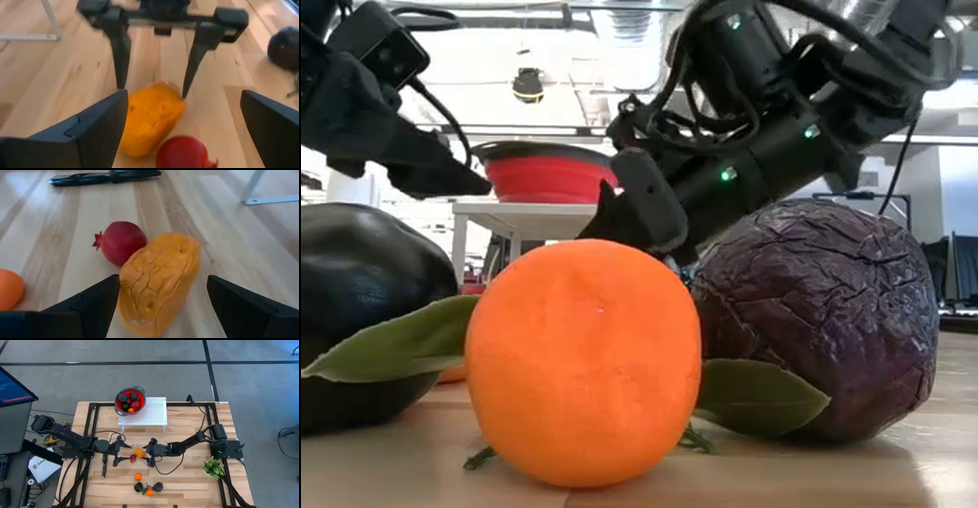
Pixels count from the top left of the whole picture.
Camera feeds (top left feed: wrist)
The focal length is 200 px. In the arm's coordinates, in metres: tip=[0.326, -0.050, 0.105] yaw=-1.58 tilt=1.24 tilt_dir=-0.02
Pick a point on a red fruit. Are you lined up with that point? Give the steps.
Red fruit: pixel (181, 153)
Where the gripper would land if lowered straight down: (180, 162)
Error right in the image ≈ 0.002 m
Error up in the image ≈ 0.008 m
Image right, in the arm's axes = (cos(yaw), sin(yaw)) = (cos(-1.58), sin(-1.58)) = (-0.009, -1.000)
Image up, in the arm's axes = (-sin(yaw), cos(yaw)) = (1.000, -0.009)
Move = error right · image right + error up · image up = 0.002 · (-0.009, -1.000) + 0.008 · (1.000, -0.009) = (0.008, -0.002) m
Target = tip + move = (0.326, -0.050) + (0.008, -0.002) = (0.334, -0.052) m
Length of the move = √(0.008² + (-0.002)²) = 0.008 m
Lined up (within 0.02 m)? 0.008 < 0.02, so yes
